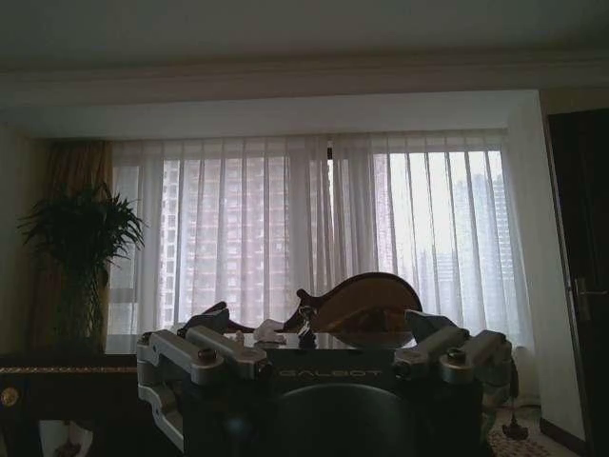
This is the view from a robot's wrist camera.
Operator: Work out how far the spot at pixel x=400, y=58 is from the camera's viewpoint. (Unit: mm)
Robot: 2406 mm
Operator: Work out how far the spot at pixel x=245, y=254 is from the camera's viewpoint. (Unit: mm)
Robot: 3171 mm
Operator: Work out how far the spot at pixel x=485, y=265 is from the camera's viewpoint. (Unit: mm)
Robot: 3085 mm
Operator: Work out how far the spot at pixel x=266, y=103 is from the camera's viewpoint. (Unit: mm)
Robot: 2545 mm
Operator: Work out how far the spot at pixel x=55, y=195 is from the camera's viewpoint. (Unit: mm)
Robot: 3090 mm
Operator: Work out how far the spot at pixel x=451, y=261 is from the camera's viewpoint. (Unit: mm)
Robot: 3100 mm
